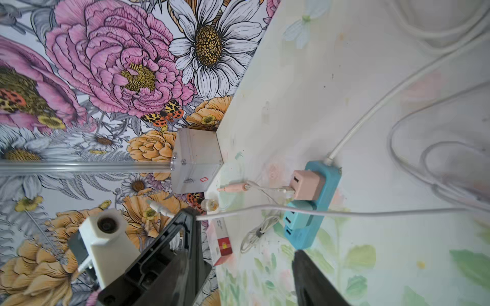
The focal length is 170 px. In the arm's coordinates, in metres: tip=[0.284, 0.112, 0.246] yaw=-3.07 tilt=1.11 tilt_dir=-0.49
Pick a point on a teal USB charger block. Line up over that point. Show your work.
Teal USB charger block: pixel (302, 224)
Where the gripper would land: (406, 207)
Gap right in the picture: about -0.116 m
Gap up in the picture: about -0.044 m
Picture right, in the arm's axes = (cos(yaw), sin(yaw)) = (cos(-3.07), sin(-3.07)) = (-0.997, -0.072)
Picture up, in the arm's axes = (-sin(yaw), cos(yaw)) = (0.072, -0.997)
Move = gap right * picture right + gap up * picture up = -0.116 * (-0.997, -0.072) + (-0.044) * (0.072, -0.997) = (0.112, 0.052) m
New position = tip + move = (0.284, 0.112) + (0.112, 0.052) = (0.396, 0.164) m
Length of the move = sqrt(0.112^2 + 0.052^2) = 0.123 m
Lined up before the move (within 0.02 m)? 0.123 >= 0.02, so no
